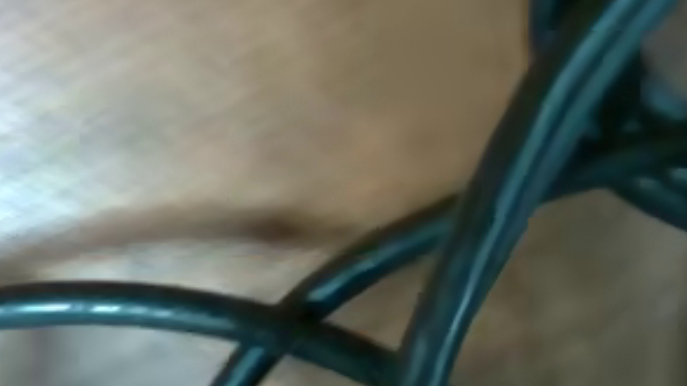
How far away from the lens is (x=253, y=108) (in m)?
0.12

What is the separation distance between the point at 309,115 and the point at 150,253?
3.2 cm

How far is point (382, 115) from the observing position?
116mm

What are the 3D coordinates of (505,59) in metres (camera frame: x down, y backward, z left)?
(-0.020, -0.115, -0.025)

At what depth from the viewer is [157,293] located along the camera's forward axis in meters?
0.11

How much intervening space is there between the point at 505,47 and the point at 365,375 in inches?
2.10

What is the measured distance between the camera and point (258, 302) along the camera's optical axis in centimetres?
11.4

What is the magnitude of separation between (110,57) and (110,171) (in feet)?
0.06

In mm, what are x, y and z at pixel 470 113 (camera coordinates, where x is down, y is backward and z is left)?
(-12, -116, -20)

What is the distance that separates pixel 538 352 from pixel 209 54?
70mm

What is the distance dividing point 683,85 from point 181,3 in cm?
7.7

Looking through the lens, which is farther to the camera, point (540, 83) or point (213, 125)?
point (213, 125)

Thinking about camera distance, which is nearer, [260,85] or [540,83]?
[540,83]

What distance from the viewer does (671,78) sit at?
0.12m

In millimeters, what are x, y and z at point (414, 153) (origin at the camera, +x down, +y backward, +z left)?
(-6, -117, -11)

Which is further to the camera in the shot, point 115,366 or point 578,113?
point 115,366

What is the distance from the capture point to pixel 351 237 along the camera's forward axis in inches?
4.68

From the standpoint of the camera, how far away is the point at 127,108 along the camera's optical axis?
0.11 metres

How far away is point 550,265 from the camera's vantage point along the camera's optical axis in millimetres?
121

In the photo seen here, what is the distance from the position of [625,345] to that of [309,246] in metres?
0.06

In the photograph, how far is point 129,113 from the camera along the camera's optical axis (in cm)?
11.5
